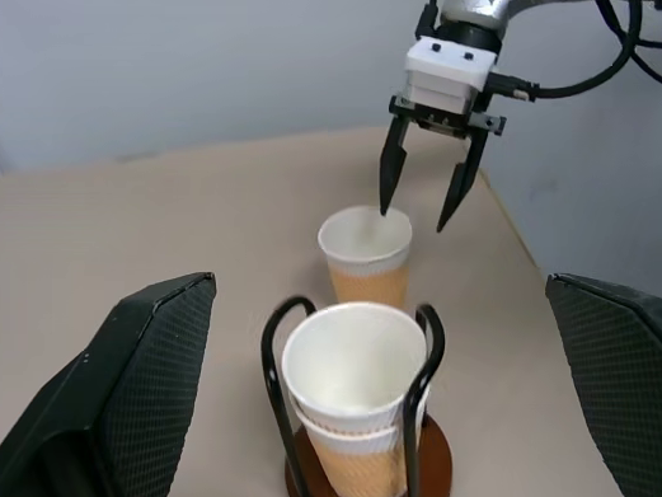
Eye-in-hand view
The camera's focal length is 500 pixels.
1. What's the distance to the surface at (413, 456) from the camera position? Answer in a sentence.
From the lens, the surface at (413, 456) is about 9.9 in away.
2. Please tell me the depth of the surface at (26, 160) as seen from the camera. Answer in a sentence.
The image puts the surface at (26, 160) at a depth of 34.6 in.
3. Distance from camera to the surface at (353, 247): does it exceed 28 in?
no
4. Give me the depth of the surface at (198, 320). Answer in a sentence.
From the lens, the surface at (198, 320) is about 3.7 in away.
